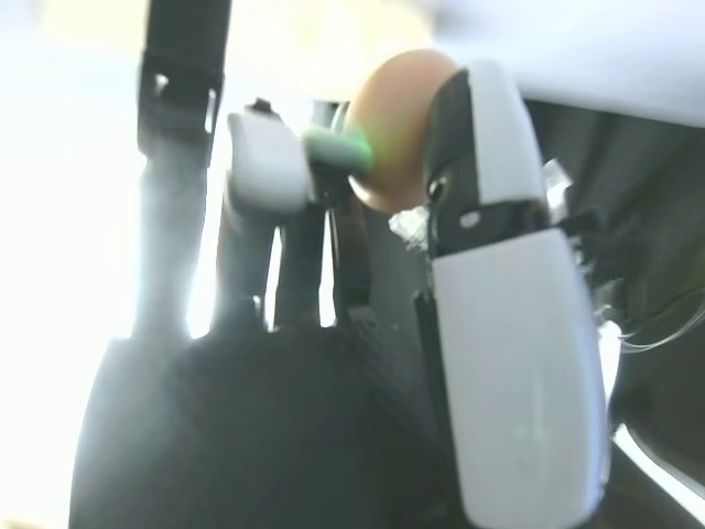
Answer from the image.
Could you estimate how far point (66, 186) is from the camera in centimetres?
35.5
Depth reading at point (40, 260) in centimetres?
35.5
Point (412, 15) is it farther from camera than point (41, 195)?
Nope
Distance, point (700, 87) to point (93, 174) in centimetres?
61.1
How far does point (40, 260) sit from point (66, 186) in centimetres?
8.3
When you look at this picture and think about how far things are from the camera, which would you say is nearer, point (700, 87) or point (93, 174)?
point (700, 87)
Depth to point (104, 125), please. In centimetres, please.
36.6
